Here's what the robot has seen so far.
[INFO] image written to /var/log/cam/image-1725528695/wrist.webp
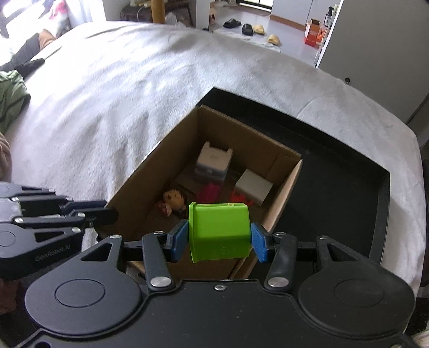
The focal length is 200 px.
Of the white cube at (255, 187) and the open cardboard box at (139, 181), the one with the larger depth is the white cube.
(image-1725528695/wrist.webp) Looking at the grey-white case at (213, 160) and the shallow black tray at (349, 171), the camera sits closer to the grey-white case.
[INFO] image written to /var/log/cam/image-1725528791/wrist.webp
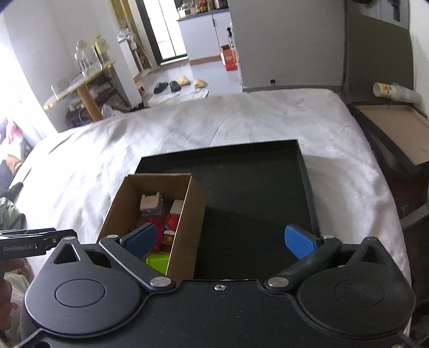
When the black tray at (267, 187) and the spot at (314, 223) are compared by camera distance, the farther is the black tray at (267, 187).
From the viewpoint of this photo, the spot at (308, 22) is 108.9 centimetres away.
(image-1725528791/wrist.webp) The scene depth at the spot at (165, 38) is 272.3 centimetres.
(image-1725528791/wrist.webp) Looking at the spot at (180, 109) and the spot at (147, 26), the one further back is the spot at (147, 26).
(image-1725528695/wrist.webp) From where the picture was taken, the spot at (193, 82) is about 45.7 centimetres away.
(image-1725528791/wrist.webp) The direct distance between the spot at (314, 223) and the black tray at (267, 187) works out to 13.1 centimetres.
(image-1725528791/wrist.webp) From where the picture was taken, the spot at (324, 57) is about 129.3 centimetres away.
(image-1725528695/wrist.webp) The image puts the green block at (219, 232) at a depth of 13.4 centimetres.
